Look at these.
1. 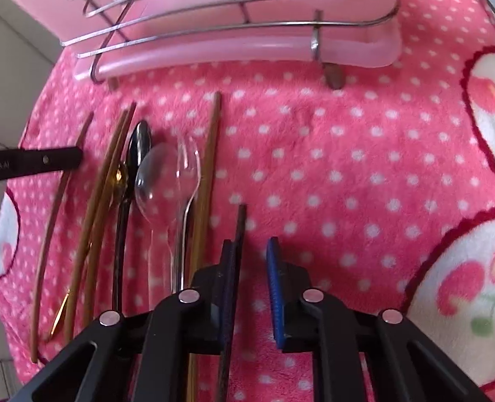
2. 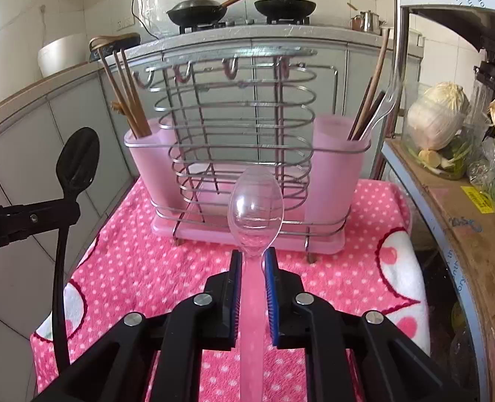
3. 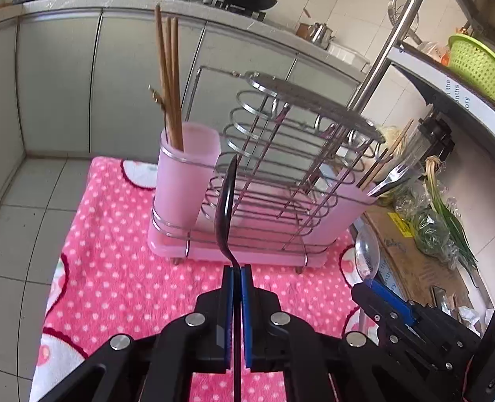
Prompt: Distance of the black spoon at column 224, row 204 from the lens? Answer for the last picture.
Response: 12.6 cm or so.

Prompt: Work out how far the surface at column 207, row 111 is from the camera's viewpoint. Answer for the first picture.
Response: 16.7 cm or so.

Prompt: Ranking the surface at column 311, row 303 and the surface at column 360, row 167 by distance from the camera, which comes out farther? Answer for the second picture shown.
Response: The more distant is the surface at column 360, row 167.

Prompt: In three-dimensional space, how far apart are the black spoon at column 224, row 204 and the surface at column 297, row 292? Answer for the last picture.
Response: The distance is about 27.5 cm.

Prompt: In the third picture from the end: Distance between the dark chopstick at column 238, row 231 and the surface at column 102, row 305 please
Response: ~11.5 cm

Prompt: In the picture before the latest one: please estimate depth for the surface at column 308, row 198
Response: About 25.1 cm.

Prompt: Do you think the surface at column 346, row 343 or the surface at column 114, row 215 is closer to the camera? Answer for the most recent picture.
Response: The surface at column 346, row 343.

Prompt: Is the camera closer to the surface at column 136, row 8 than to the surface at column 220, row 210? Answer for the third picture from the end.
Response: No.

